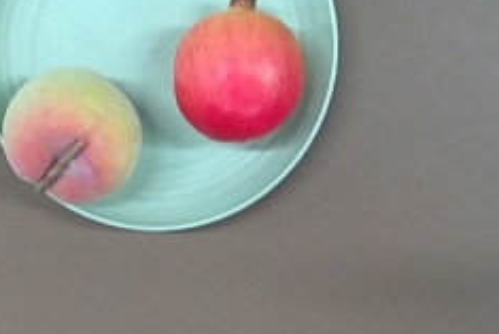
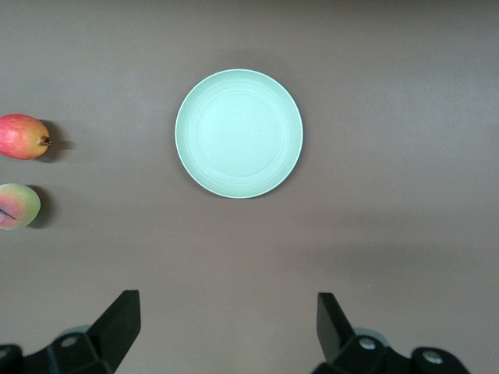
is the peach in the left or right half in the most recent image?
left

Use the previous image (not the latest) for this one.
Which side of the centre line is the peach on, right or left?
left

